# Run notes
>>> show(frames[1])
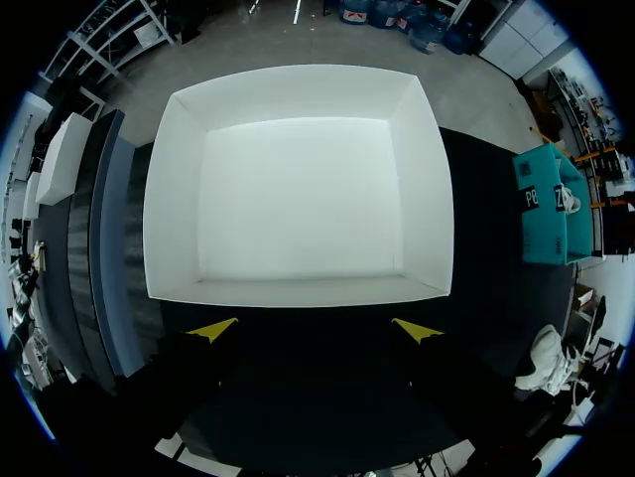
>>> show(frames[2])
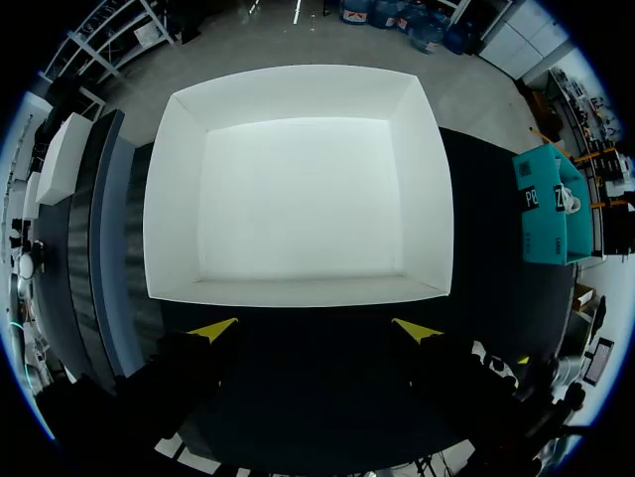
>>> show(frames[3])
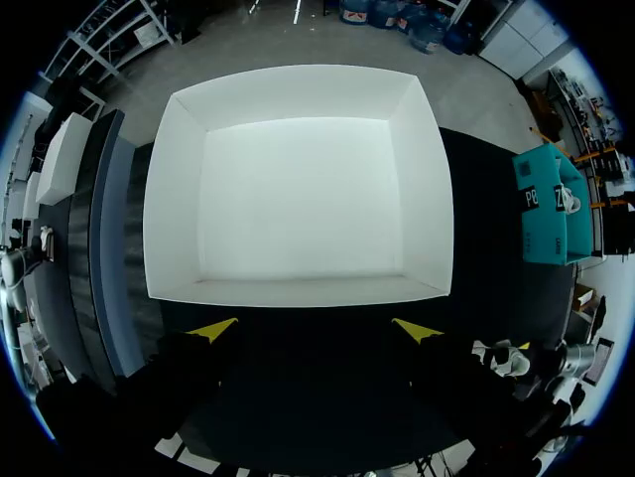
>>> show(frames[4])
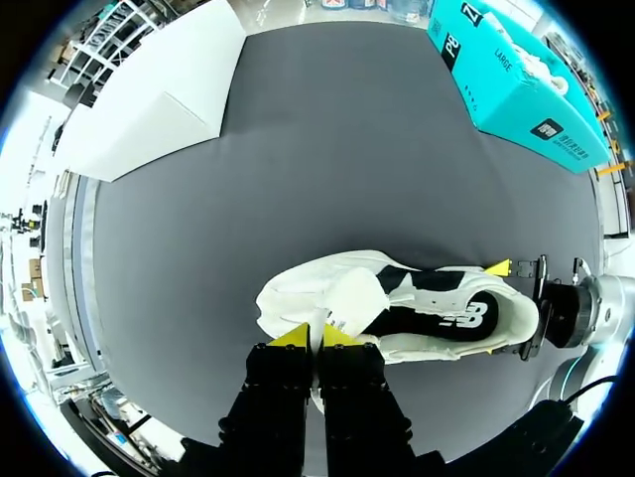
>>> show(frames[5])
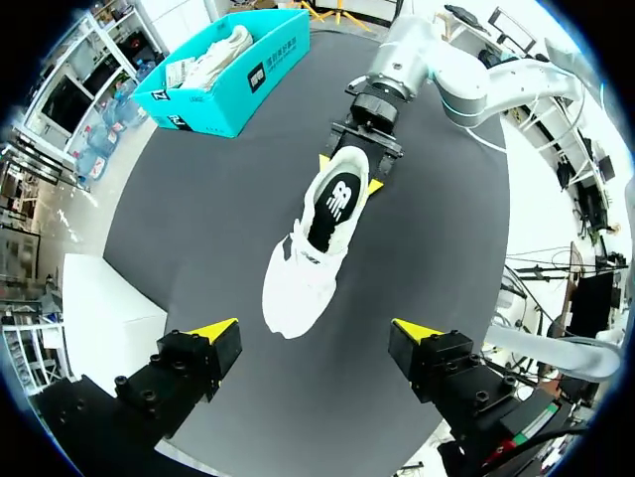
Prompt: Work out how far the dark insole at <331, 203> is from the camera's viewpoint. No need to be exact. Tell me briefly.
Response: Looks like 324 mm.

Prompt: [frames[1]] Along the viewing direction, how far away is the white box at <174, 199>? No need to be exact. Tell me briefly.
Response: Estimated at 267 mm.

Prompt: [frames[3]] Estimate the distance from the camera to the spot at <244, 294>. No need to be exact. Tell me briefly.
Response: Estimated at 255 mm.

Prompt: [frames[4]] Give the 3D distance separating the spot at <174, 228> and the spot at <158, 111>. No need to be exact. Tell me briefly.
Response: Around 180 mm, point to point.

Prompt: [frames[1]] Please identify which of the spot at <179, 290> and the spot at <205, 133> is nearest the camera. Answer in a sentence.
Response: It's the spot at <179, 290>.

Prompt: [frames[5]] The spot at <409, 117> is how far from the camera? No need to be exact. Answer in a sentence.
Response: Its depth is about 397 mm.

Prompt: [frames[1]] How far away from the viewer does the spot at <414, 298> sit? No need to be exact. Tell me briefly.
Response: 209 mm, roughly.

